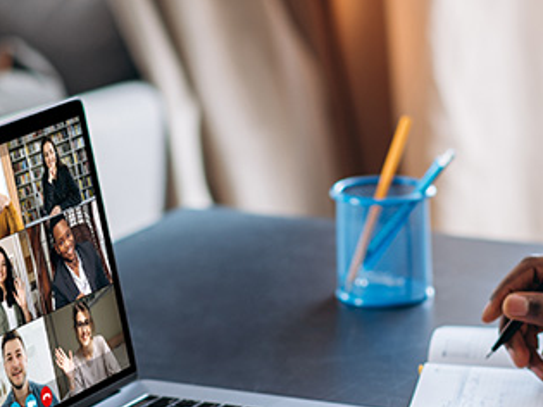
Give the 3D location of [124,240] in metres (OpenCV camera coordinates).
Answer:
(-0.18, 0.05, 1.81)

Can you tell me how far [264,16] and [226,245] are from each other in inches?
41.7

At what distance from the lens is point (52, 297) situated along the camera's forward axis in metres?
1.25

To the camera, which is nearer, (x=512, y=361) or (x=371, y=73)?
(x=512, y=361)

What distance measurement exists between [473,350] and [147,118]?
1.41m

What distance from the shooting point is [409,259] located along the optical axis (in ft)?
5.01

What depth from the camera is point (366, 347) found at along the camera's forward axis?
1.42 meters

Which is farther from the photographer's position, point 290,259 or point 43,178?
point 290,259

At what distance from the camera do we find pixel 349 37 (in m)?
2.86

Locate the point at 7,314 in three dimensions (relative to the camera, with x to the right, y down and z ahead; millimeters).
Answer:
(-212, 90, 1204)

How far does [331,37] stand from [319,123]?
19 centimetres

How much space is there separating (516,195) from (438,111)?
0.70 feet

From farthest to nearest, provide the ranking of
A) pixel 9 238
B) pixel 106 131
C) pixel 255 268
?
pixel 106 131 > pixel 255 268 > pixel 9 238

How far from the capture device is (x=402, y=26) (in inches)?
105

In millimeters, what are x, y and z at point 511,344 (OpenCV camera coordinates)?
(219, 129, 1318)

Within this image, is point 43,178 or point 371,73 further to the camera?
point 371,73

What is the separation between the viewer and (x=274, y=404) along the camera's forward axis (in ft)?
4.23

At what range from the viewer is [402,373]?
1351mm

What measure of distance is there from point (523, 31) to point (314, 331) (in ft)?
4.15

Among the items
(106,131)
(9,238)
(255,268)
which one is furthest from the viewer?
(106,131)

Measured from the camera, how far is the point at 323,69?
285 centimetres

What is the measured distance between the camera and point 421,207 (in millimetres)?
1530

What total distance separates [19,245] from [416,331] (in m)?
0.43
